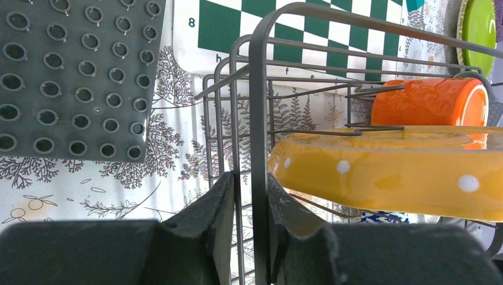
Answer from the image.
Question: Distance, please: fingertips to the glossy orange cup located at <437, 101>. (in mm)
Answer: Around 221 millimeters, I'd say.

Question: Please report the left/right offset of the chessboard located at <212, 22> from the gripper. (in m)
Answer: Roughly 0.030 meters left for the chessboard located at <212, 22>.

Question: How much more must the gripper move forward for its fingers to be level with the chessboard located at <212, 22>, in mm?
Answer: 122 millimeters or so.

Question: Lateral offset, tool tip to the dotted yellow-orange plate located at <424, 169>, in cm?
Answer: Probably 7.7 centimeters right.

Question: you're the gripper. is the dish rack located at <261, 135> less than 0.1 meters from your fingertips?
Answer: Yes.

